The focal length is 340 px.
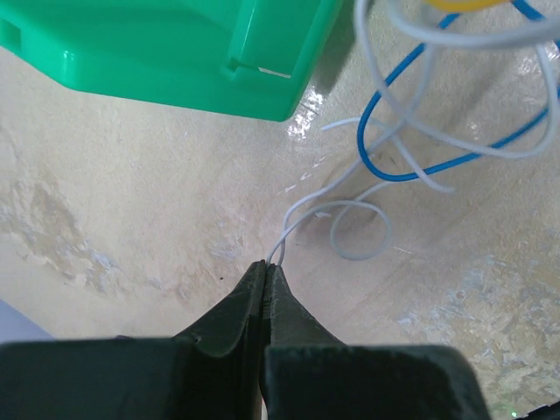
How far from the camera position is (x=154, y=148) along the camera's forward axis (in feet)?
0.587

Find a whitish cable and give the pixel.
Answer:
[304,215]

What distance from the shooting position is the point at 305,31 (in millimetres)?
95

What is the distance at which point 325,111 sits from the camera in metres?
0.138

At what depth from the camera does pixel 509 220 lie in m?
0.132

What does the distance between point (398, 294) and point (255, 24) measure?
133 millimetres

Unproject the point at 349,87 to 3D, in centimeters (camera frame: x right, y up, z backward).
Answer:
(2.5, 4.8, -13.1)

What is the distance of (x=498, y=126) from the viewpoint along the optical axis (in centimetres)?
11.9

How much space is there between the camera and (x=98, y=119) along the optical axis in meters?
0.184

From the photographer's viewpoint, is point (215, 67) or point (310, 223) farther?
point (310, 223)

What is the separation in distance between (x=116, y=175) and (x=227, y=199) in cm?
7.3

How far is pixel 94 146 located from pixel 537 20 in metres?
0.209

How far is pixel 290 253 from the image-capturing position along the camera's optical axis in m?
0.178

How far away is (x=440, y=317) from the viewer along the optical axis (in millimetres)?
163

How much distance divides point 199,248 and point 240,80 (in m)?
0.125

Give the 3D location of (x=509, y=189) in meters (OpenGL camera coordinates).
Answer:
(0.084, 0.009, -0.127)

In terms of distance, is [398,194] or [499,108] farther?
[398,194]

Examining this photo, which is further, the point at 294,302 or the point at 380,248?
the point at 380,248
